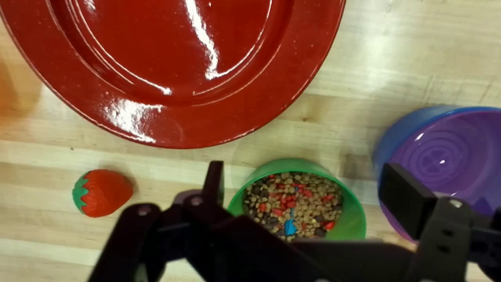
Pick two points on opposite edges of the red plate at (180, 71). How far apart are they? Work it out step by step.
Real size ≈ 22.1 cm
Opposite edges: (38, 74), (314, 74)
Size in the image = 314 - 38 = 276 px
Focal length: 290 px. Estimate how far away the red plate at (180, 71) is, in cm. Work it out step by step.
Depth = focal length × real size / size in the image = 290 × 22.1 / 276 = 23.2 cm
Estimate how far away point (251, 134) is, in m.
0.27
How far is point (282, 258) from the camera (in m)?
0.08
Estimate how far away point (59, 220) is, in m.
0.33
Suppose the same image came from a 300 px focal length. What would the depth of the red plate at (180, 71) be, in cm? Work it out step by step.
Depth = focal length × real size / size in the image = 300 × 22.1 / 276 = 24.0 cm
